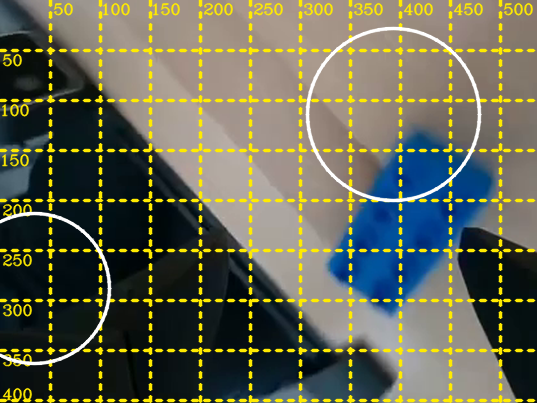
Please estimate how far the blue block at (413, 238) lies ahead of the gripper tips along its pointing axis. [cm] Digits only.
3.4

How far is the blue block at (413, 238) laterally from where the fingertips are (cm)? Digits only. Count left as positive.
-2.8

